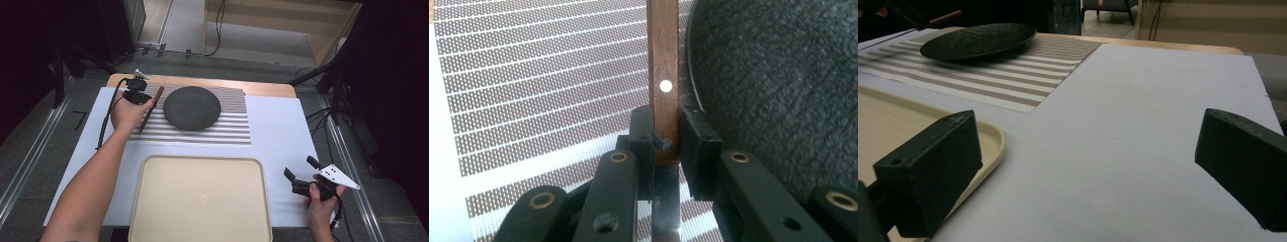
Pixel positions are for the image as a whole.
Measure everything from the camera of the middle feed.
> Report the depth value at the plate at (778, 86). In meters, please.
0.166 m
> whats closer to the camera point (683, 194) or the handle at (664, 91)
The handle at (664, 91)
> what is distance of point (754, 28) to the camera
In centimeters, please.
17.1 cm
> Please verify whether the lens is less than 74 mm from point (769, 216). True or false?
True
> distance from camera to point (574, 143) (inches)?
5.5 in
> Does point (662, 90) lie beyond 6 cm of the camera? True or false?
True
